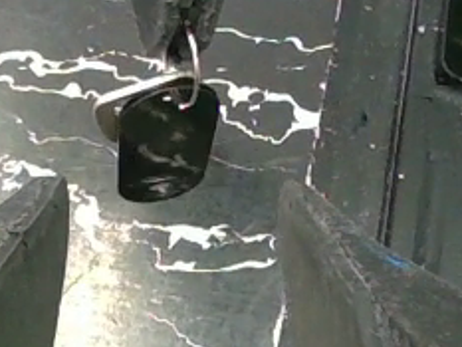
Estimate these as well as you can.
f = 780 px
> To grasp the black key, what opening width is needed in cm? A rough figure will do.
2cm
